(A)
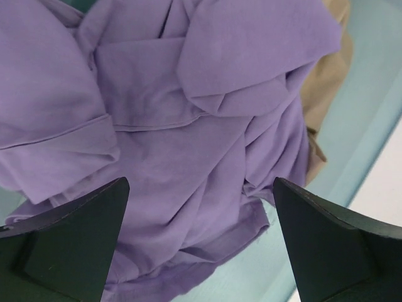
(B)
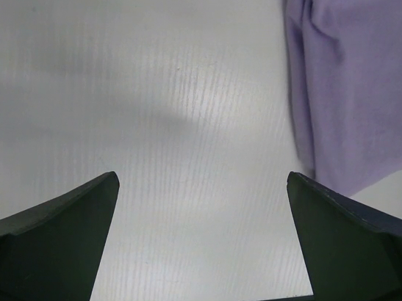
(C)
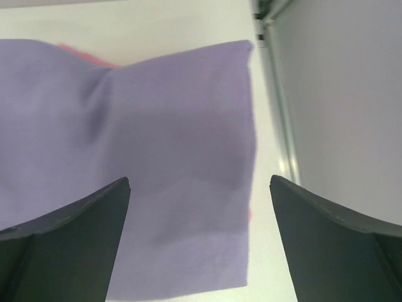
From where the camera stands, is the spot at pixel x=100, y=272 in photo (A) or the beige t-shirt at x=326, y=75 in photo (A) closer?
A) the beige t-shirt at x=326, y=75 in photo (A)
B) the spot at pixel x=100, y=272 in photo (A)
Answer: B)
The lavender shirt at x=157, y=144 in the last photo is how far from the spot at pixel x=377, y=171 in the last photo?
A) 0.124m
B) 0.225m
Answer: B)
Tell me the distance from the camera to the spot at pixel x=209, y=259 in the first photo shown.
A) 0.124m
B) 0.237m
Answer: B)
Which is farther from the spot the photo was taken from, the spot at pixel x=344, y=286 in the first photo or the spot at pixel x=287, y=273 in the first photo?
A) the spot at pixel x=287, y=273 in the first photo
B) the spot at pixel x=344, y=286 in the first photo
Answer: A)
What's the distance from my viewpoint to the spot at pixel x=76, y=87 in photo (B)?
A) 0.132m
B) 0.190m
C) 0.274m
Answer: B)
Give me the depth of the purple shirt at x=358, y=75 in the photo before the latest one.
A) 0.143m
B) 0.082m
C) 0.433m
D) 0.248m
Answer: D)
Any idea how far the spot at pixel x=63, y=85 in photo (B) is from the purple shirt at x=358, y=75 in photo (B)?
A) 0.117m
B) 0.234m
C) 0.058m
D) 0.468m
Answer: B)
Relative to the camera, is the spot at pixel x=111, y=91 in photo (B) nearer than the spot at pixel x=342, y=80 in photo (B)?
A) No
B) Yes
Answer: B)
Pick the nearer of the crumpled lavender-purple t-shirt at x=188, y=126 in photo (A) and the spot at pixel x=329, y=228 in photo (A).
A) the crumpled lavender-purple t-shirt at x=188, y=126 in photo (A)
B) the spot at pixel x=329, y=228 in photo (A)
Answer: B)
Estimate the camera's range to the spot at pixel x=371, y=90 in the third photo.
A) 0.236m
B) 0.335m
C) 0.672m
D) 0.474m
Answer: A)
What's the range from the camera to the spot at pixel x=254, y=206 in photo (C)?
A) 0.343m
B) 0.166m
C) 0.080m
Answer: A)
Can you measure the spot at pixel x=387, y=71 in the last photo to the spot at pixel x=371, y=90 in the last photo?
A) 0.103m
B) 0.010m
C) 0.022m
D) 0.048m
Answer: C)
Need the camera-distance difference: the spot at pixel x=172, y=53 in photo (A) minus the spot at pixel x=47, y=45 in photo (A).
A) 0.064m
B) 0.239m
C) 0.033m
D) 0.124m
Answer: C)
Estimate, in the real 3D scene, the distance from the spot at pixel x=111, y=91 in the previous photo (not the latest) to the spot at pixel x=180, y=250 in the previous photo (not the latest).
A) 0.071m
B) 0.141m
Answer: B)
